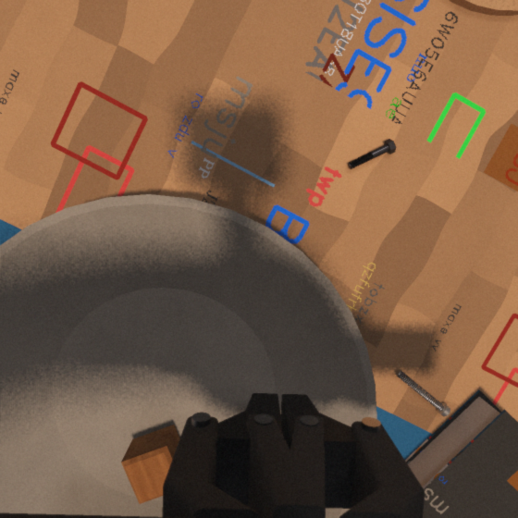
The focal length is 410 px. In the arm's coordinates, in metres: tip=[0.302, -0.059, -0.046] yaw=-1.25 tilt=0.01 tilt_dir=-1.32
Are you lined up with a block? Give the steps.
Block: at (150, 462)
Where the gripper would land: (271, 371)
Gap right in the image ≈ -0.043 m
Gap up in the image ≈ -0.027 m
Image right, in the arm's axes = (cos(yaw), sin(yaw)) = (cos(-1.25), sin(-1.25)) = (0.315, -0.949)
Image up, in the arm's axes = (-sin(yaw), cos(yaw)) = (0.949, 0.315)
Move = gap right * image right + gap up * image up = -0.043 * (0.315, -0.949) + (-0.027) * (0.949, 0.315) = (-0.039, 0.032) m
Goal = tip + move = (0.302, -0.059) + (-0.039, 0.032) = (0.263, -0.027) m
Distance to move = sqrt((-0.039)^2 + 0.032^2) = 0.050 m
Lined up (within 0.02 m)? 0.050 >= 0.02, so no
